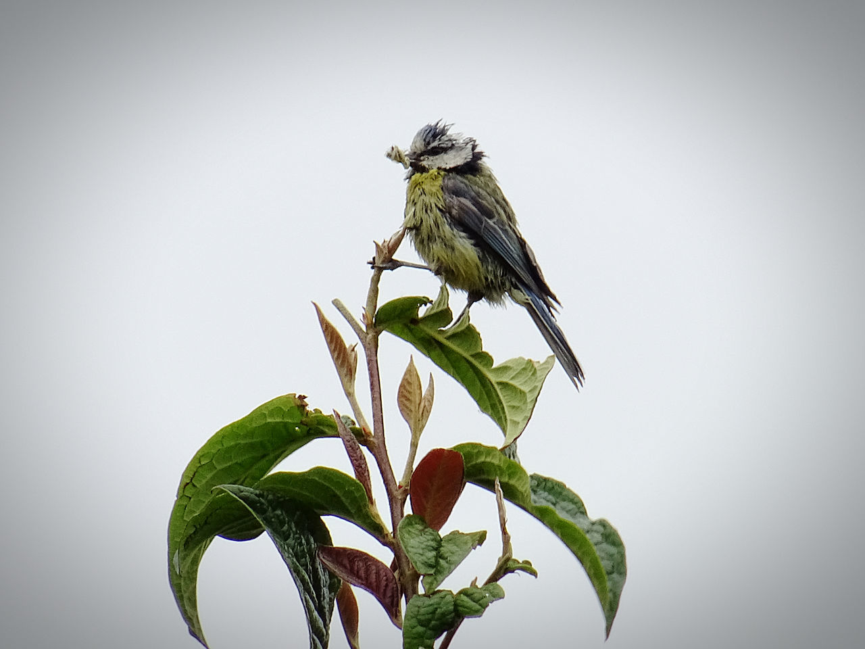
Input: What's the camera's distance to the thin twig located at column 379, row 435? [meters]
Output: 0.450 m
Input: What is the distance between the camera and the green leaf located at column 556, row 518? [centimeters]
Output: 44.6 cm
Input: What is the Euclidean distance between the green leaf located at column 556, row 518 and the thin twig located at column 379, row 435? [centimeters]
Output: 7.2 cm
